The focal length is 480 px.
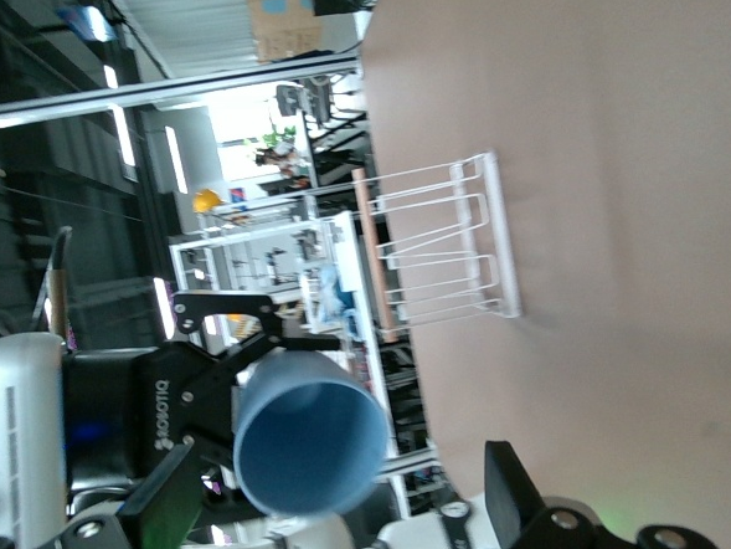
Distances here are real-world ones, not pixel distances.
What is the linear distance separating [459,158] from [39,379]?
0.642m

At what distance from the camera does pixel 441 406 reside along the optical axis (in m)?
1.224

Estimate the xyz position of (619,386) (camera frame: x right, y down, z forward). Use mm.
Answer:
(251, 111, 466)

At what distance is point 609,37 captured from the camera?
1.252ft

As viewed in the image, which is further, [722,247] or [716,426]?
[716,426]

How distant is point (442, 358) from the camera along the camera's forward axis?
1.108m

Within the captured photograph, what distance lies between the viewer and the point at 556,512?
4.17 inches

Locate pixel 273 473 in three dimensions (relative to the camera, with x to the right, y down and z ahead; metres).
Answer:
(-0.051, 0.111, 0.268)

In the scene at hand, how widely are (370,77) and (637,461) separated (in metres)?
1.056

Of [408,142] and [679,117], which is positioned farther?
[408,142]

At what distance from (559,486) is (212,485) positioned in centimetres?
54.2

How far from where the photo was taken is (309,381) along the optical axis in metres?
0.237

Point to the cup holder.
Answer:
[441,251]

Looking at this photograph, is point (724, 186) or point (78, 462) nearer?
point (78, 462)

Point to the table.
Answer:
(618, 162)

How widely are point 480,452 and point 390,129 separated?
29.28 inches

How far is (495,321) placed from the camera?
2.442 ft

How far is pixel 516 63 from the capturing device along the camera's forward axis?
52.8 centimetres

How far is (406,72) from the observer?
92.5 centimetres
